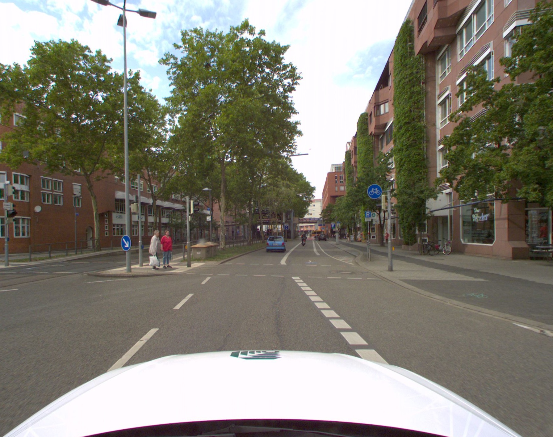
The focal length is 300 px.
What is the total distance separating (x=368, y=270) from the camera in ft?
43.1

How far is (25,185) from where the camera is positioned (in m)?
32.8

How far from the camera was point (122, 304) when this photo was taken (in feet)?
20.5

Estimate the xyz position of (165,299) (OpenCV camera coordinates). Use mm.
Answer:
(-2644, 1891, 6783)

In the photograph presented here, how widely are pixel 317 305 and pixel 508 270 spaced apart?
10834 mm

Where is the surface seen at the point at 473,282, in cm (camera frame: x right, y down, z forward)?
(612, 200, 988)

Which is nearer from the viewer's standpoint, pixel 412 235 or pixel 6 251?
pixel 412 235

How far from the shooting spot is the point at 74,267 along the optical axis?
14.0 metres

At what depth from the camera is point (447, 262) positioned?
15867mm

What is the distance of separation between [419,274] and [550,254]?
992cm

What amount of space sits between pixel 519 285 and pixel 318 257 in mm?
11794

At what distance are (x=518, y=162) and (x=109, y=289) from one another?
15038mm

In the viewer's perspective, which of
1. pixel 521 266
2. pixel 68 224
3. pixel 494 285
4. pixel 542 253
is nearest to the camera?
pixel 494 285

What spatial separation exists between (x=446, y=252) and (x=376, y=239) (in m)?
24.2

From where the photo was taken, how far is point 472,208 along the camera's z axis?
70.6 feet

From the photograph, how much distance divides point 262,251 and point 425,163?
578 inches

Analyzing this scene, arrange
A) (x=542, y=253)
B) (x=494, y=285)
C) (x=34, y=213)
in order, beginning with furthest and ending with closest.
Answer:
1. (x=34, y=213)
2. (x=542, y=253)
3. (x=494, y=285)

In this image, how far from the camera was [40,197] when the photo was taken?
113 ft

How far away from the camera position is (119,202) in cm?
4962

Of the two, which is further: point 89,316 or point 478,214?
point 478,214

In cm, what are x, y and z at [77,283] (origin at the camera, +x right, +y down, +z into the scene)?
(-641, 206, 897)

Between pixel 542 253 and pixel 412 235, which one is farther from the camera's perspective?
pixel 412 235

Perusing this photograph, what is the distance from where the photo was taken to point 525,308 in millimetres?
6386
